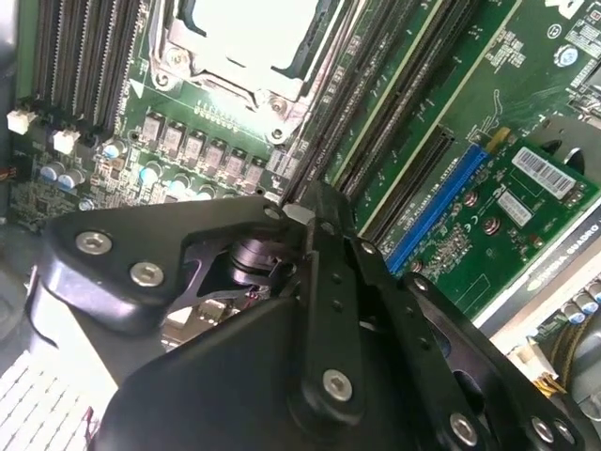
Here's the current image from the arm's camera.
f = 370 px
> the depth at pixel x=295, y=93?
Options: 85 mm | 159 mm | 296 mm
159 mm
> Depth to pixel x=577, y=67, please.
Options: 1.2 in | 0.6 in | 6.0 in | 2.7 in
6.0 in
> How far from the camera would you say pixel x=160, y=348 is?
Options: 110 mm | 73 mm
73 mm
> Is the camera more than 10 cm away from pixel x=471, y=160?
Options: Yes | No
Yes
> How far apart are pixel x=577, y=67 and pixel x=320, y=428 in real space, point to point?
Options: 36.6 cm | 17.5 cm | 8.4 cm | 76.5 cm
17.5 cm
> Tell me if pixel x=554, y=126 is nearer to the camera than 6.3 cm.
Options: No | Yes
No
